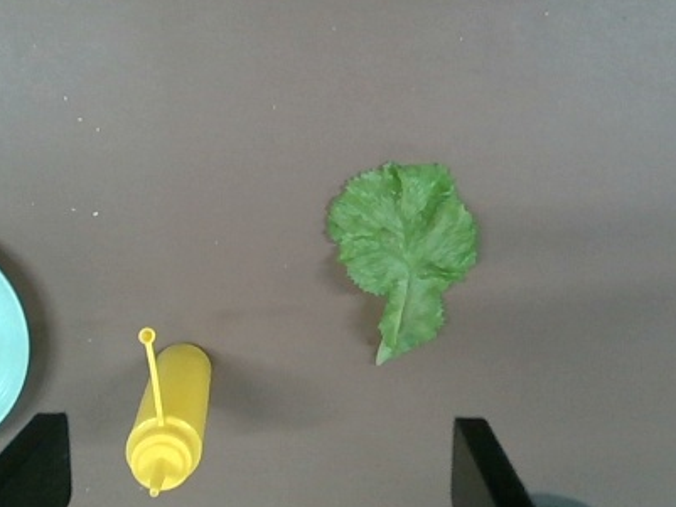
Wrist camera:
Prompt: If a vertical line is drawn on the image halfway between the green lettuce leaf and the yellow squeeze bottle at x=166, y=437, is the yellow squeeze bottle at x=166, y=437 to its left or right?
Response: left

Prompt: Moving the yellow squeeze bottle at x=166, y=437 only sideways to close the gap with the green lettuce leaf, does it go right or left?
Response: right

